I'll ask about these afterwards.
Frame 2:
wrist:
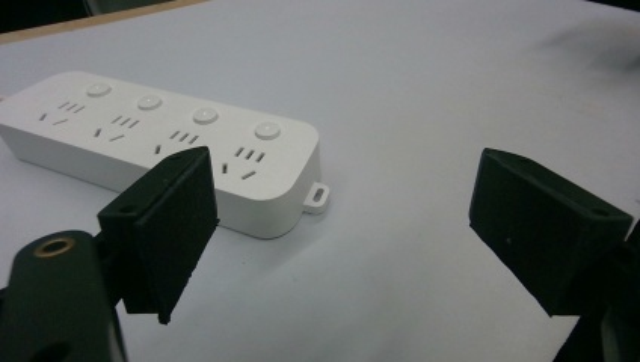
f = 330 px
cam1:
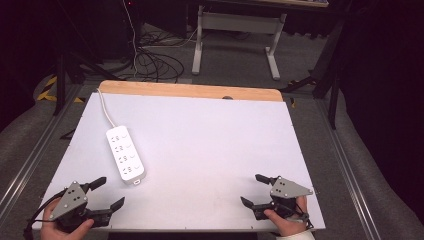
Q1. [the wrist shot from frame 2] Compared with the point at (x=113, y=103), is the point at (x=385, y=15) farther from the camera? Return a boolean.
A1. True

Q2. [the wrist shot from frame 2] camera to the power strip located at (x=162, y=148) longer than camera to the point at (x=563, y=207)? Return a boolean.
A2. True

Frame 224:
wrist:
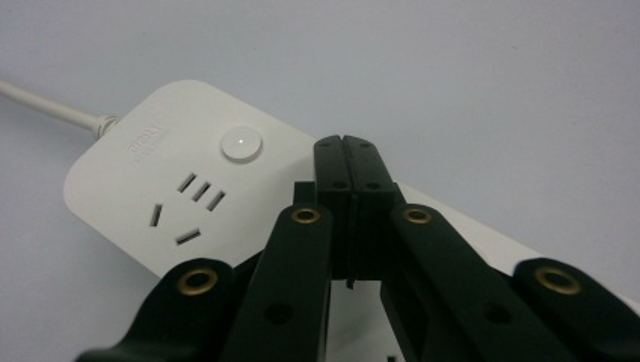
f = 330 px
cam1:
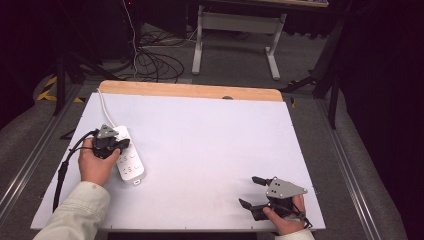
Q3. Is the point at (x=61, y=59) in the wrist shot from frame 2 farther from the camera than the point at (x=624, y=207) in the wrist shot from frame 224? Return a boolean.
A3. True

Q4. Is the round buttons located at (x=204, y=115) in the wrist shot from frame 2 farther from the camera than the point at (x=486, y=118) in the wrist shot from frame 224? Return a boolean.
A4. True

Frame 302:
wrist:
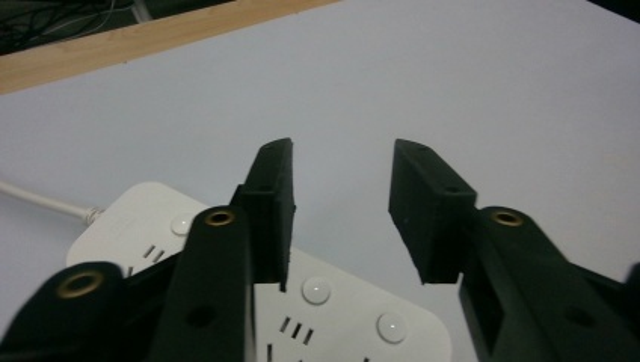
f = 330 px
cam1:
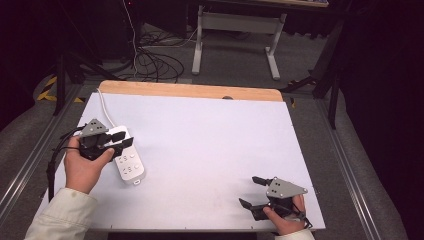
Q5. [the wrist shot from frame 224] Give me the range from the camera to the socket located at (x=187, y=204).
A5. 10.7 cm

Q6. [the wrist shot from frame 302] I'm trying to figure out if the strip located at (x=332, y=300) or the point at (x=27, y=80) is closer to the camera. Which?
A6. The strip located at (x=332, y=300)

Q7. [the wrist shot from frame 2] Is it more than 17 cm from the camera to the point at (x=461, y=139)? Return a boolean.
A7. True

